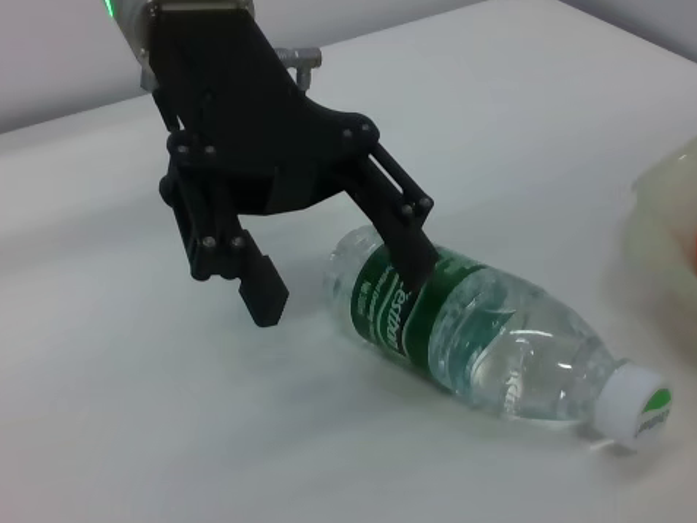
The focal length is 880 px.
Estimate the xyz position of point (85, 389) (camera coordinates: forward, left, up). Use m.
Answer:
(0.476, 0.141, -0.069)

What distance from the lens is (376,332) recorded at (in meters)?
0.428

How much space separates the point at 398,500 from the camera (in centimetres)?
37.6

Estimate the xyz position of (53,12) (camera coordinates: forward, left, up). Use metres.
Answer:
(0.794, 0.257, 0.217)

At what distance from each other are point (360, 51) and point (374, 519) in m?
0.562

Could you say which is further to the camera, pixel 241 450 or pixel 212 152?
pixel 241 450

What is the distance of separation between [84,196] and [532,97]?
0.352m

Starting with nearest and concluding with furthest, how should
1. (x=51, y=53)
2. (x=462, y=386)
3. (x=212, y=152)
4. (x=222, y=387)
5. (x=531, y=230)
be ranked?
(x=212, y=152)
(x=462, y=386)
(x=222, y=387)
(x=531, y=230)
(x=51, y=53)

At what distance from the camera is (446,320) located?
393 mm

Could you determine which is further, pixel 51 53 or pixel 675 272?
pixel 51 53

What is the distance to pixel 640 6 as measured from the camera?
755 mm

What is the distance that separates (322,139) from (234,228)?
0.051 metres

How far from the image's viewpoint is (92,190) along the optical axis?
67.9 cm

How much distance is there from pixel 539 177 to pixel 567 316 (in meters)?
0.223

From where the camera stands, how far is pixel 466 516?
1.187ft

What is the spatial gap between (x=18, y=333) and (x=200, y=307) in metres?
0.110

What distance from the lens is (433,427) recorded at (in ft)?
1.342

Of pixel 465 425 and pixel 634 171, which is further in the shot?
pixel 634 171

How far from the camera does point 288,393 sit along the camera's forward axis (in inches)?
17.56

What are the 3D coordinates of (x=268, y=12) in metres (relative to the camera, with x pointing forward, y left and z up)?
(0.854, 0.076, 0.236)

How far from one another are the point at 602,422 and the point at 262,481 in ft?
0.499

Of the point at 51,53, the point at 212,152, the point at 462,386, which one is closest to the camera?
the point at 212,152

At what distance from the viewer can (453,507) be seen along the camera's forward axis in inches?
14.47
